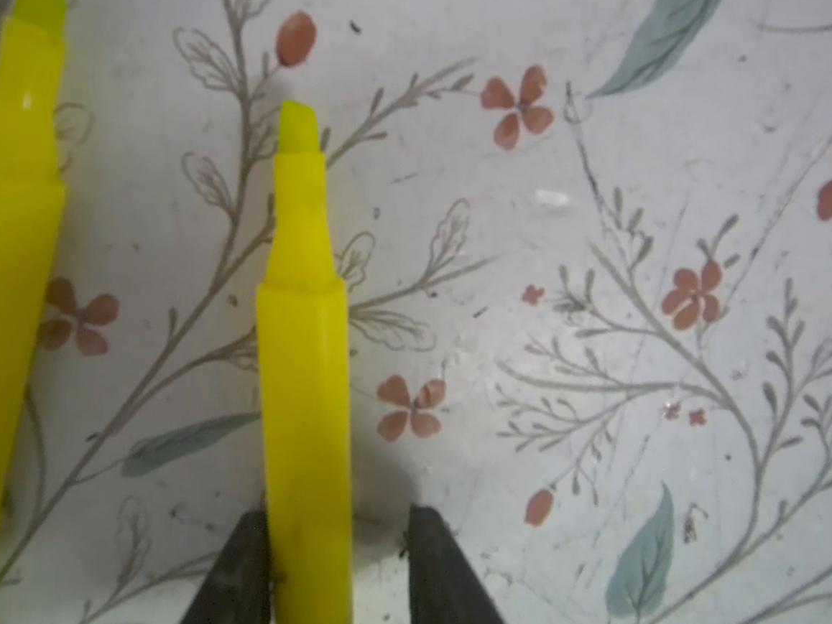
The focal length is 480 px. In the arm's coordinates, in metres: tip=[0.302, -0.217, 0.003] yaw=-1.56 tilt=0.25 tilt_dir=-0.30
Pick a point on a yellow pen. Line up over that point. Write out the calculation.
Yellow pen: pixel (1, 189)
Where the gripper would land: (354, 534)
Gap right in the image ≈ -0.050 m
Gap up in the image ≈ 0.065 m
Image right, in the arm's axes = (cos(yaw), sin(yaw)) = (cos(-1.56), sin(-1.56)) = (0.011, -1.000)
Image up, in the arm's axes = (-sin(yaw), cos(yaw)) = (1.000, 0.011)
Move = gap right × image right + gap up × image up = -0.050 × (0.011, -1.000) + 0.065 × (1.000, 0.011) = (0.064, 0.051) m
Goal = tip + move = (0.302, -0.217) + (0.064, 0.051) = (0.366, -0.166) m
Distance to move = √(0.064² + 0.051²) = 0.082 m
Lined up before the move (within 0.02 m)? 0.082 ≥ 0.02, so no
